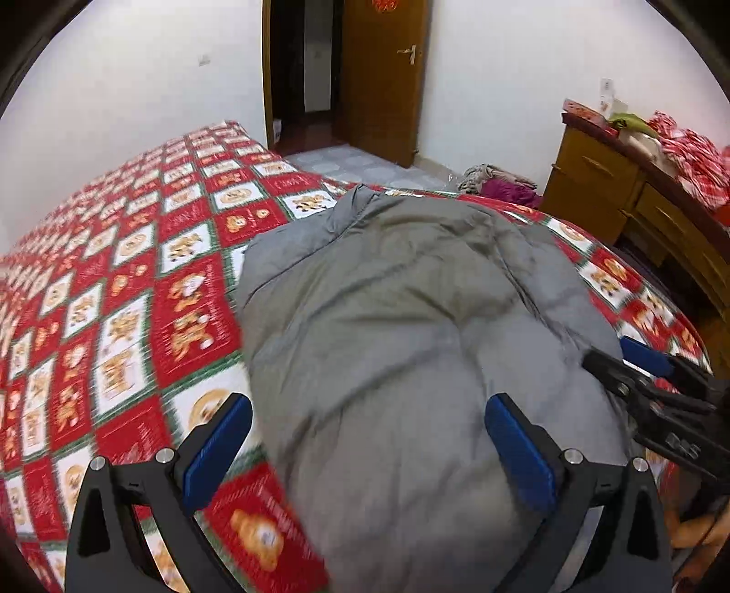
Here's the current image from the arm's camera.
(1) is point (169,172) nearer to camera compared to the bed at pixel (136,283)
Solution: nope
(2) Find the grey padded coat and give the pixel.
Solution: (410,329)
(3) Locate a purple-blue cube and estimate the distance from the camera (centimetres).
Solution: I can't spot any purple-blue cube.
